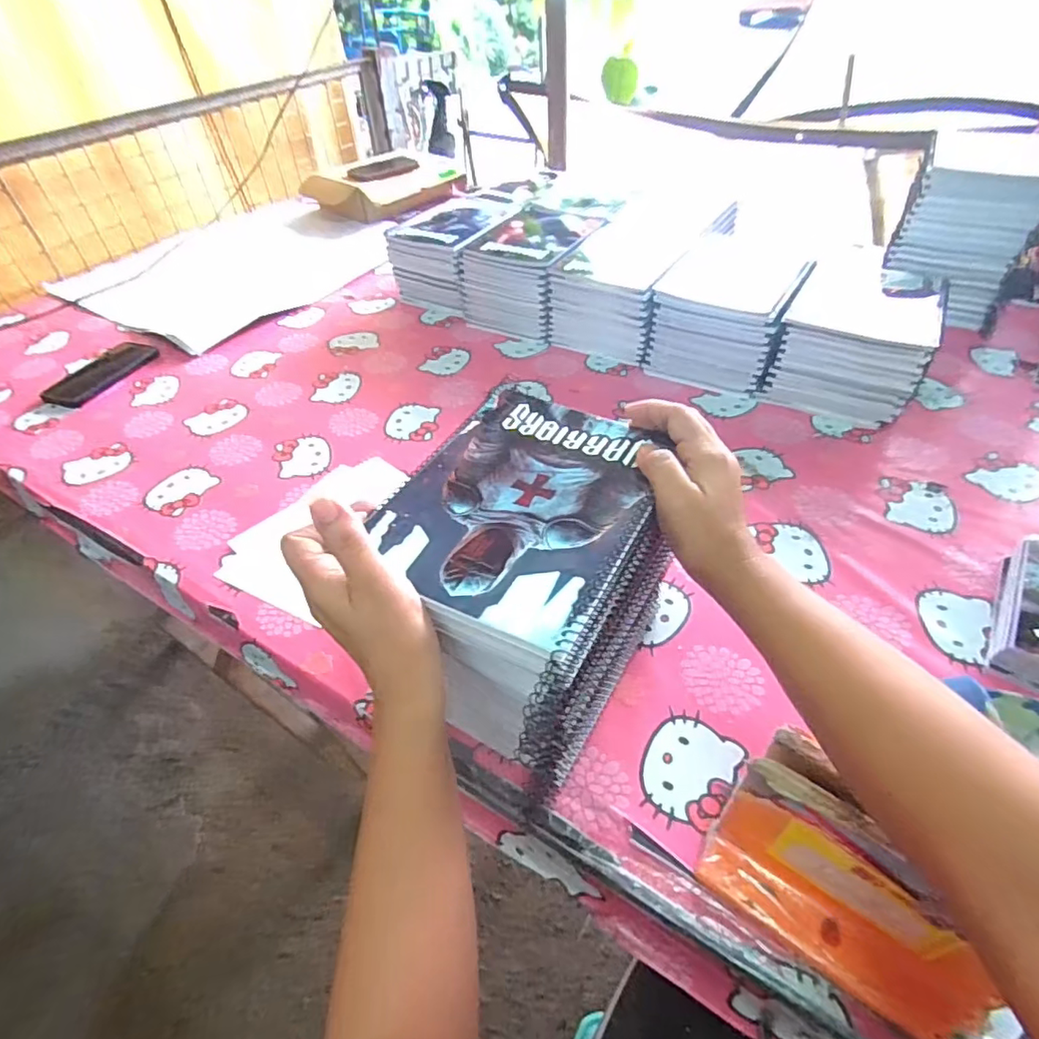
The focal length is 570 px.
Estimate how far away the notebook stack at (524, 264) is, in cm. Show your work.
Edge pixels: (548, 208), (488, 331)
True size ≈ 22.5 cm
Size in the image = √((548 − 488)² + (331 − 208)²) = 137 px
Distance from the camera = focal length × true size ÷ size in the image = 570 × 22.5 ÷ 137 = 93.6 cm
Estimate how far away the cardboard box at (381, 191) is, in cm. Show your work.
Edge pixels: (318, 205), (459, 166)
True size ≈ 34.6 cm
Size in the image = √((459 − 318)² + (205 − 166)²) = 146 px
Distance from the camera = focal length × true size ÷ size in the image = 570 × 34.6 ÷ 146 = 135.1 cm
